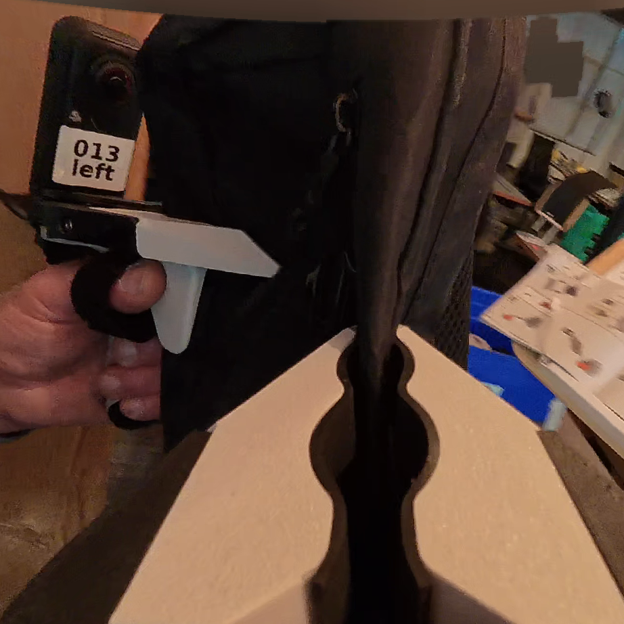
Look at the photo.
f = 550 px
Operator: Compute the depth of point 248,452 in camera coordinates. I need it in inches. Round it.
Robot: Approximately 3 in.
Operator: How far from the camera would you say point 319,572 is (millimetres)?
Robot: Depth: 67 mm.
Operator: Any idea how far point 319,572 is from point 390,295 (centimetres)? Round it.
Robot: Around 6 cm.
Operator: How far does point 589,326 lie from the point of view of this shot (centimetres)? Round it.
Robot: Point 589,326 sits about 56 cm away.
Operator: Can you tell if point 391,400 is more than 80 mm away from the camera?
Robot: yes
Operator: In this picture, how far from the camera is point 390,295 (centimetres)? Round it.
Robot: Maybe 12 cm.
